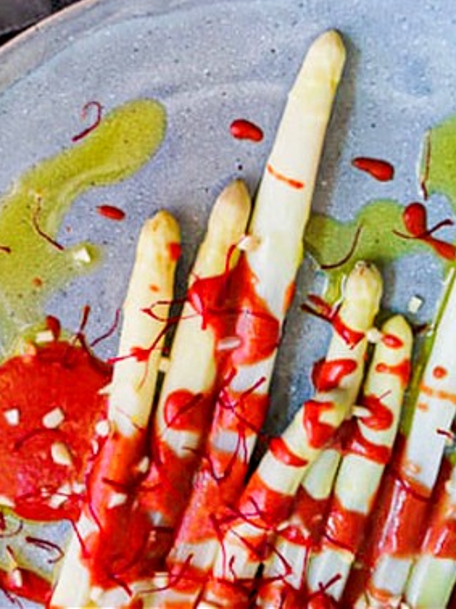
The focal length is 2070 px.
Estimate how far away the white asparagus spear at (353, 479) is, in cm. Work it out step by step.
Edges: (405, 319), (320, 608)
Physical size ≈ 8.8 cm
Size in pixels = √((405 − 320)² + (608 − 319)²) = 301 px
Depth = focal length × physical size / size in pixels = 2070 × 8.8 / 301 = 60.5 cm
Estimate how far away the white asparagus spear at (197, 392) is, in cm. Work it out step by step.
Edges: (243, 182), (148, 558)
Physical size ≈ 11.3 cm
Size in pixels = √((243 − 148)² + (558 − 182)²) = 388 px
Depth = focal length × physical size / size in pixels = 2070 × 11.3 / 388 = 60.3 cm
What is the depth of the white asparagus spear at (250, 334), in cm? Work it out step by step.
Edges: (325, 33), (195, 570)
Physical size ≈ 16.0 cm
Size in pixels = √((325 − 195)² + (570 − 33)²) = 553 px
Depth = focal length × physical size / size in pixels = 2070 × 16.0 / 553 = 59.9 cm
